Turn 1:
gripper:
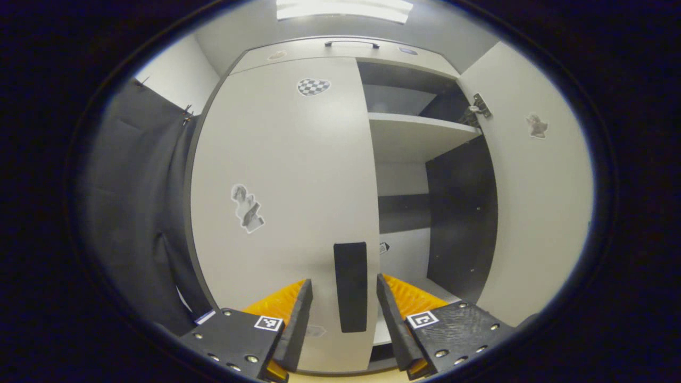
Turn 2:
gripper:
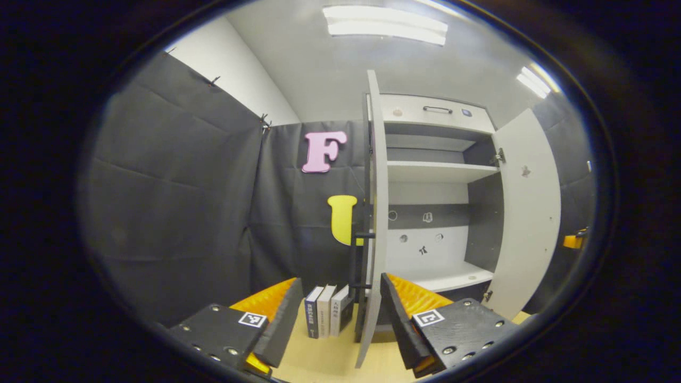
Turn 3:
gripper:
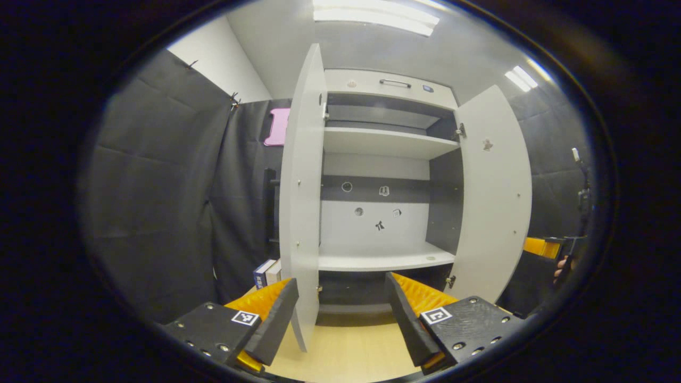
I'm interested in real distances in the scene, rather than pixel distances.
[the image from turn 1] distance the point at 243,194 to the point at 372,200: 7.0 inches
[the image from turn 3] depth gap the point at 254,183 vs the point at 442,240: 12.7 inches
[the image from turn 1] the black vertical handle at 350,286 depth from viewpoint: 6.7 inches
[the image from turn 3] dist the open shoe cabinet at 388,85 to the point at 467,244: 19.1 inches
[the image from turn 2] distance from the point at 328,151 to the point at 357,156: 4.8 inches
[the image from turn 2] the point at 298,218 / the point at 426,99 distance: 24.8 inches
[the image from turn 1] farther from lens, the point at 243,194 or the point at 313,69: the point at 313,69
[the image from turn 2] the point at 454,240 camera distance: 18.8 inches
